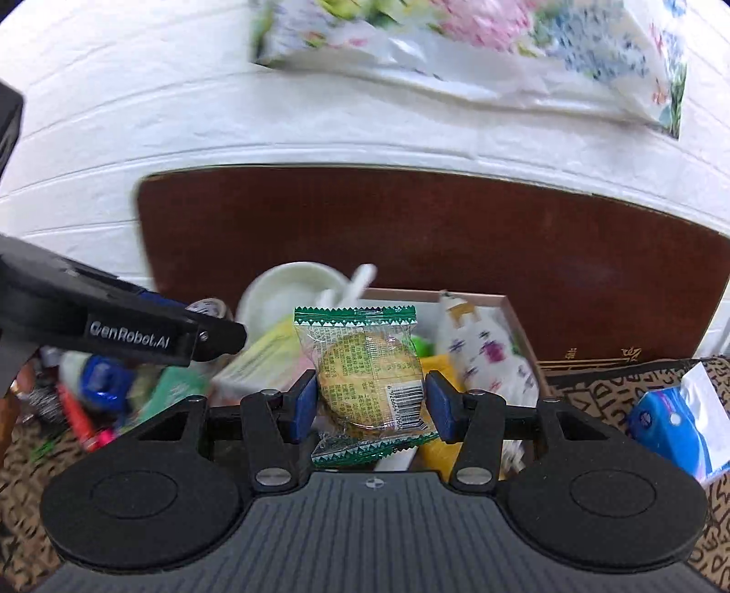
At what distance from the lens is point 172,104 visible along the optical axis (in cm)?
26.8

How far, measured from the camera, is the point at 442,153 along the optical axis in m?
0.307

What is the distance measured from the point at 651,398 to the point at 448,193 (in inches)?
12.64

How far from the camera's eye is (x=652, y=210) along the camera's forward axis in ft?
0.965

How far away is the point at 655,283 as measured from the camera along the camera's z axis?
341 millimetres

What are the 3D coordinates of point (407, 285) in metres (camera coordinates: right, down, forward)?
(0.034, -0.010, 0.355)

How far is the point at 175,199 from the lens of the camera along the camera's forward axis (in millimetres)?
308

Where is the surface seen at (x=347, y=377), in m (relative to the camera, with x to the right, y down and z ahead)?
(-0.010, 0.032, 0.130)

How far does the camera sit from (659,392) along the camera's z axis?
27.7 centimetres

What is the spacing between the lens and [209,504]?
45mm

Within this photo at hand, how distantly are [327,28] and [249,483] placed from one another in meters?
0.279

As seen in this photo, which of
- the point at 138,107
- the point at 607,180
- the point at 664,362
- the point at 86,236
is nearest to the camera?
the point at 138,107

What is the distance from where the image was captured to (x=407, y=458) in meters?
0.179

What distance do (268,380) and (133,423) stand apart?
0.723 ft

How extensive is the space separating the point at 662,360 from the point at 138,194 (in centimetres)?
76.2

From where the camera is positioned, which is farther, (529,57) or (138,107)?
(138,107)

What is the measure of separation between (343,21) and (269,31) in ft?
0.195

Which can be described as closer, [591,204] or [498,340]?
[498,340]

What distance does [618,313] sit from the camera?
1.201 ft

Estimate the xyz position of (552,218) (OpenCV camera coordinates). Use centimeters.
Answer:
(18.2, -7.8, 31.0)

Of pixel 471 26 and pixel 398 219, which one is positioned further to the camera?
pixel 398 219

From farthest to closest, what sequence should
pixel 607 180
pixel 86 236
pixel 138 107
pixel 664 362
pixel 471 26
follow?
1. pixel 664 362
2. pixel 86 236
3. pixel 607 180
4. pixel 138 107
5. pixel 471 26

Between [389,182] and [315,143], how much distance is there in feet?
0.269
